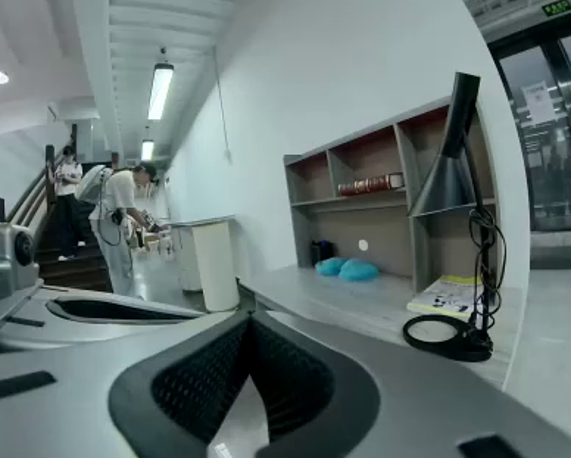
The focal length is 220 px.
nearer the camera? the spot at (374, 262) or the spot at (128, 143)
Between the spot at (374, 262) and the spot at (128, 143), the one more in the foreground is the spot at (374, 262).
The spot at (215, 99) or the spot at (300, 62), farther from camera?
Between the spot at (215, 99) and the spot at (300, 62), the one lying at greater depth is the spot at (215, 99).
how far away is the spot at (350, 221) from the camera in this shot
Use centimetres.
The depth of the spot at (350, 221) is 102.3 cm.
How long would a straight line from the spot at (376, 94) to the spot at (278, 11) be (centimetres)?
The vector from the spot at (376, 94) to the spot at (278, 11) has a length of 101.3 cm.
